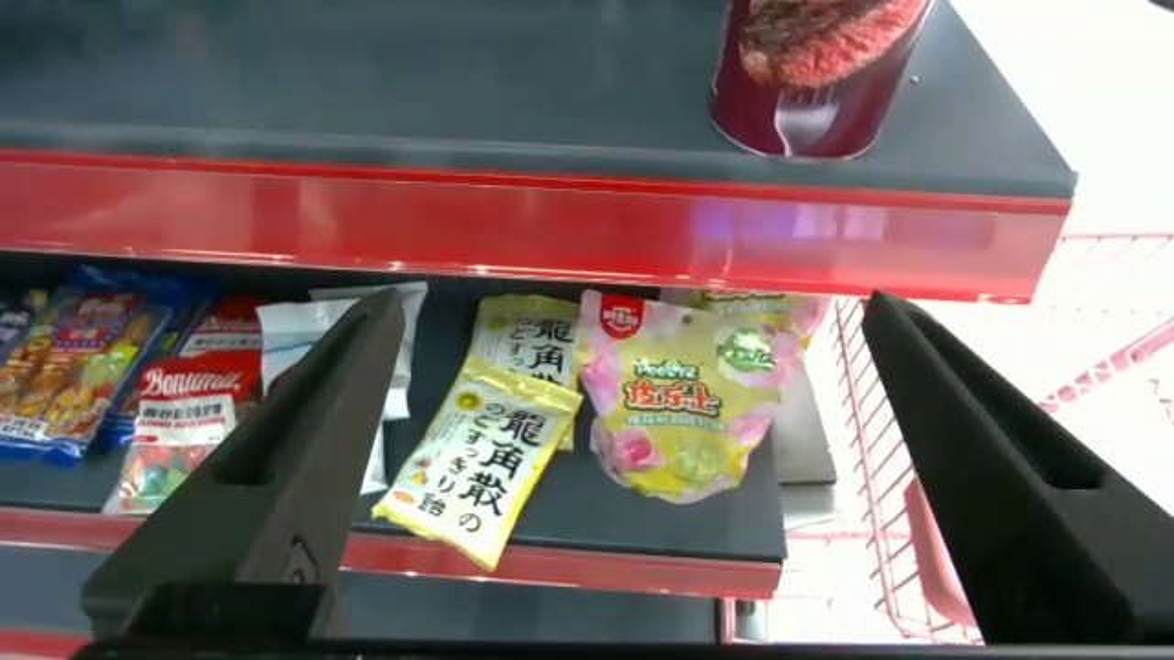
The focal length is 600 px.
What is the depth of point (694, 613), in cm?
87.9
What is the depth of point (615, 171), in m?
0.23
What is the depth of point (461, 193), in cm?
23.0
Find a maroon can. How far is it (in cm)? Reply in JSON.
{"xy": [813, 61], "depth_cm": 19.3}
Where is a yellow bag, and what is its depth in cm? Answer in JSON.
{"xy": [474, 466], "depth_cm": 57.0}
